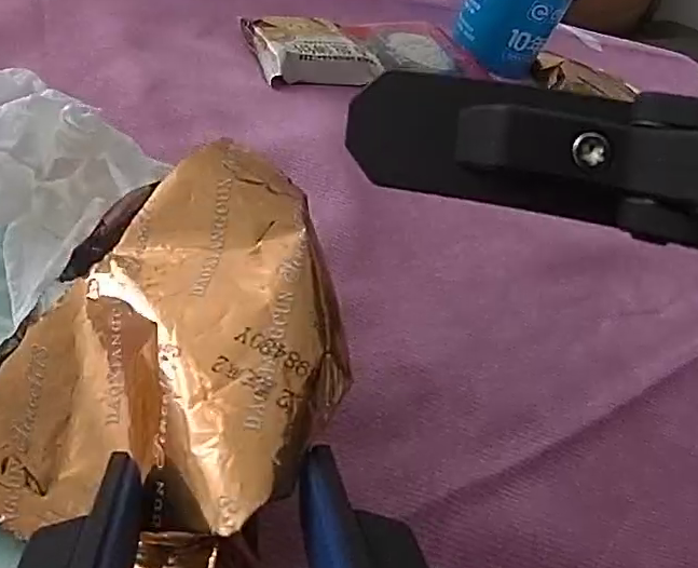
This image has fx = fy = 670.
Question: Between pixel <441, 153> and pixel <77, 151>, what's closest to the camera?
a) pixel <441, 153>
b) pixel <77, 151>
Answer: a) pixel <441, 153>

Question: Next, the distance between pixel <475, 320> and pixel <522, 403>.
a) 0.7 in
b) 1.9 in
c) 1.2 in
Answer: c) 1.2 in

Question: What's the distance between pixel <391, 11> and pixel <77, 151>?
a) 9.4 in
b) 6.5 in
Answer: a) 9.4 in

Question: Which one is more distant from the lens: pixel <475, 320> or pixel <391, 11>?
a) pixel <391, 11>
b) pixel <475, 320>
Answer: a) pixel <391, 11>

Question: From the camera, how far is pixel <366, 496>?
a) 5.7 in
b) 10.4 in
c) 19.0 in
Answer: a) 5.7 in

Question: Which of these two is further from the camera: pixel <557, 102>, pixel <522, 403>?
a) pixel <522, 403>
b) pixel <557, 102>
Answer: a) pixel <522, 403>

